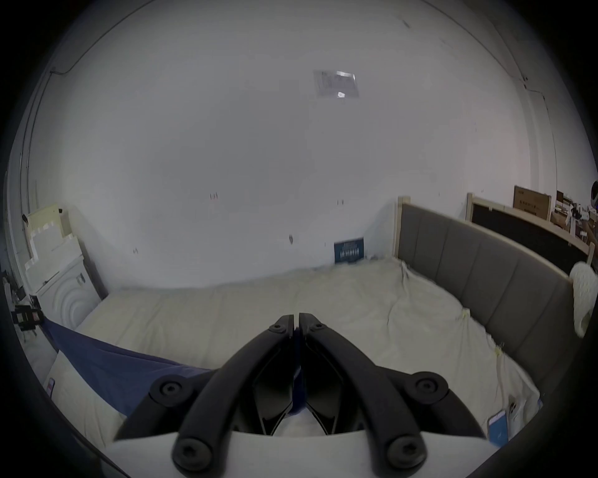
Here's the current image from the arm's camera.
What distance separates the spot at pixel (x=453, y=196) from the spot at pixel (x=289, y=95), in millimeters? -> 1256
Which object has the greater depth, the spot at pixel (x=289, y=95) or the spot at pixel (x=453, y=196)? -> spot at pixel (x=453, y=196)
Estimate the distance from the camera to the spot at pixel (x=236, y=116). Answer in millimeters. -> 658
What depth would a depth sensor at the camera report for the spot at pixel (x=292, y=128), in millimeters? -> 717
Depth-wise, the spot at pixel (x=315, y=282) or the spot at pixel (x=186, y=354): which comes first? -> spot at pixel (x=186, y=354)
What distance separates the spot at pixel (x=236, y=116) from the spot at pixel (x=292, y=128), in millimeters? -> 275
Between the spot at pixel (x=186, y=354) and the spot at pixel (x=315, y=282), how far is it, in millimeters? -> 615
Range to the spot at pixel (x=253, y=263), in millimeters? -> 908
